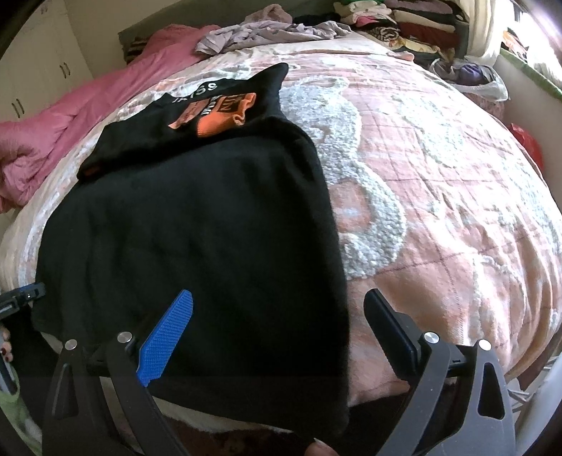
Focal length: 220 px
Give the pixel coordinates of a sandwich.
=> not found
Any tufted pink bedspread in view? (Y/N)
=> Y
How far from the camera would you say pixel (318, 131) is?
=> 20.1 centimetres
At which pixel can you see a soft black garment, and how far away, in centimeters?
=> (194, 238), 15.2 centimetres
